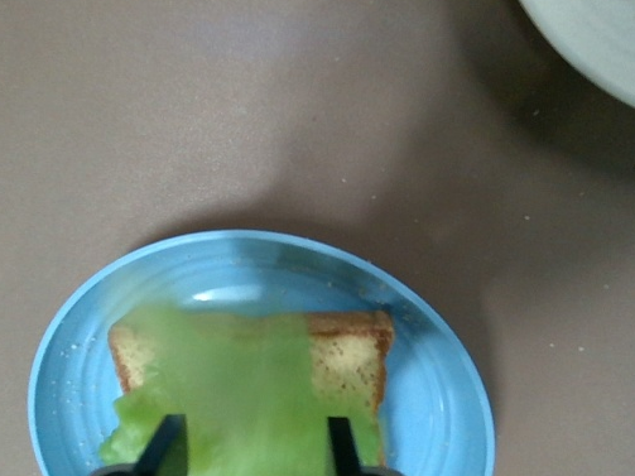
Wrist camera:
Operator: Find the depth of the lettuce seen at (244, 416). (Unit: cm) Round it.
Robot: It's about 18 cm away.
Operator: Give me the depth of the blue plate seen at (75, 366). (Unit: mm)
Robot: Roughly 207 mm from the viewpoint.
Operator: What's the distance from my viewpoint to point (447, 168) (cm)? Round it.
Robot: Roughly 19 cm.
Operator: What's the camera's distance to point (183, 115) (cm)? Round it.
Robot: Roughly 19 cm from the viewpoint.
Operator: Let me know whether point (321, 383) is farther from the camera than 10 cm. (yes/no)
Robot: Yes.
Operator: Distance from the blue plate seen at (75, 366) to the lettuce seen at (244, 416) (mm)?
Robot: roughly 85 mm
